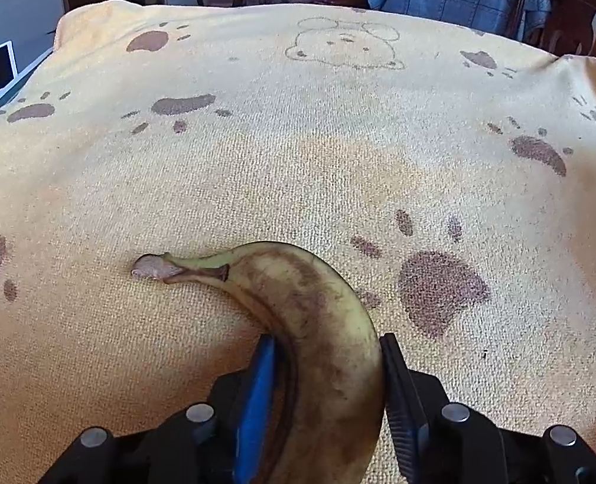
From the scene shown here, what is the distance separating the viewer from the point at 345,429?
3.48 inches

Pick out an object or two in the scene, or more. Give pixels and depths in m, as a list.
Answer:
- brown-spotted banana (284, 275): 0.123 m
- yellow paw-print towel (331, 146): 0.190 m

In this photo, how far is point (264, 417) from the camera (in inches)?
3.50

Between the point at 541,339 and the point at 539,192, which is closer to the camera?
the point at 541,339

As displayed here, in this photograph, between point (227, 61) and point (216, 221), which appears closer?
point (216, 221)

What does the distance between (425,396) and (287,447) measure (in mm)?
40

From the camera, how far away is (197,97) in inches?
8.59

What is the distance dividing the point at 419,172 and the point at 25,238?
0.696 feet

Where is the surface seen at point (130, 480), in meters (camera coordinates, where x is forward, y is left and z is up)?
(0.062, 0.039, -0.052)

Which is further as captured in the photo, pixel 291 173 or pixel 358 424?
pixel 291 173

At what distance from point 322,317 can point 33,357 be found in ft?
0.40

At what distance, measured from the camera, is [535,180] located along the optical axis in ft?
0.62

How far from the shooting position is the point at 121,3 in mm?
307

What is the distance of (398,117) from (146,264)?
16.9 centimetres

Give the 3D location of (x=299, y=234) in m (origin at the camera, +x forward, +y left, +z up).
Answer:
(0.157, -0.001, 0.003)

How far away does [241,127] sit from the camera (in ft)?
0.62

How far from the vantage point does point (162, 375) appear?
11.8cm

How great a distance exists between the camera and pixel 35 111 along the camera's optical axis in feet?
0.73
